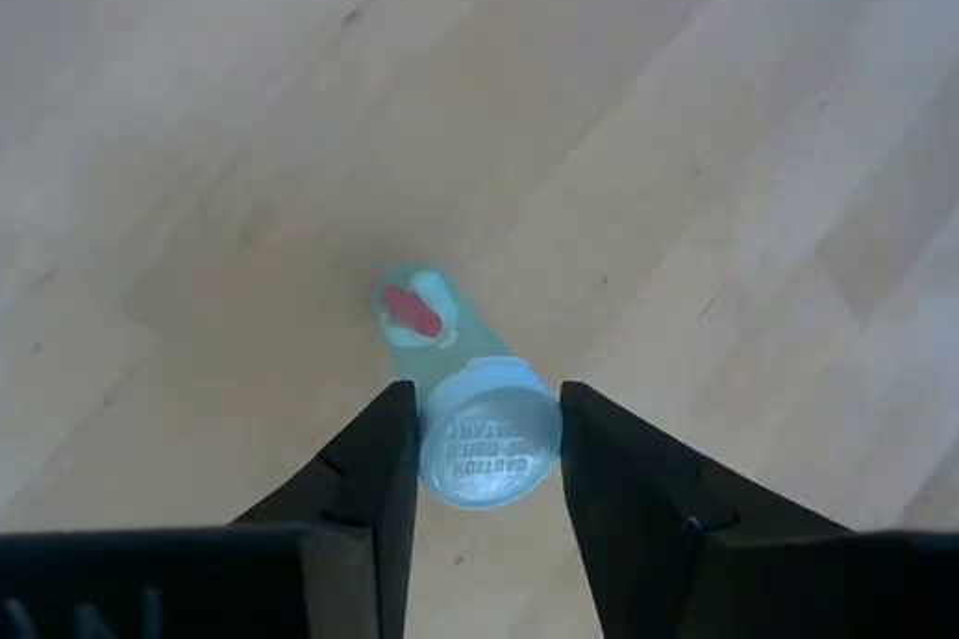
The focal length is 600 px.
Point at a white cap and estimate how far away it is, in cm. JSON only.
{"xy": [493, 410], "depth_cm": 9.8}
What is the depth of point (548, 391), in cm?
10.1
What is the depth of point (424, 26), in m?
0.148
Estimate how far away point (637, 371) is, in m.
0.194
